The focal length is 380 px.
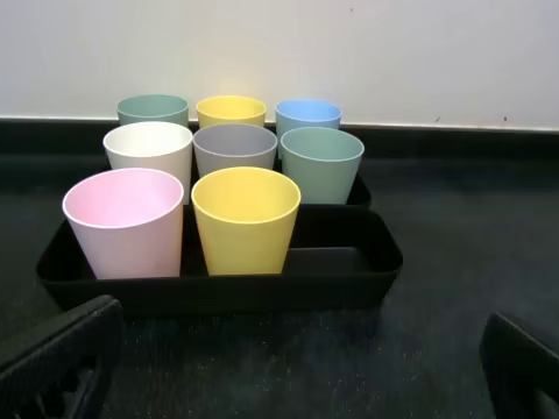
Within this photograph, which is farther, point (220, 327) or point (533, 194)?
point (533, 194)

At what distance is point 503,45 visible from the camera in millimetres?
459

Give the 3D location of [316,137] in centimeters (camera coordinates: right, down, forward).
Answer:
(3.6, -7.0, 36.8)

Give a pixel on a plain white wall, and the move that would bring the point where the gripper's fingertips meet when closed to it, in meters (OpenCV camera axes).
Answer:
(444, 52), offset (0.200, -0.227, 0.360)

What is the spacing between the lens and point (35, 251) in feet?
1.082

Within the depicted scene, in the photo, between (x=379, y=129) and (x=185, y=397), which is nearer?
(x=185, y=397)

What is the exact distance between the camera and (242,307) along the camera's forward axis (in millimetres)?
278

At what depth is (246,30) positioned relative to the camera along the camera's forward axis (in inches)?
16.42

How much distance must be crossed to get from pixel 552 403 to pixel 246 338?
22.1 cm

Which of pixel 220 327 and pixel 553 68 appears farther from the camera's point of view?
pixel 553 68

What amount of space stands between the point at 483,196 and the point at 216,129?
12.93 inches

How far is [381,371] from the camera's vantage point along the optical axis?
24.7 cm

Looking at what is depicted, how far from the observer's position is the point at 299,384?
0.236m

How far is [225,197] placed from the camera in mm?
288

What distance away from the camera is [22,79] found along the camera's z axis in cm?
43.2

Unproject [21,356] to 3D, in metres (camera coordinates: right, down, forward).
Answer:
(-0.043, 0.024, 0.062)

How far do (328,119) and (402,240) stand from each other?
159 mm

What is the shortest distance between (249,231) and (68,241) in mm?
160
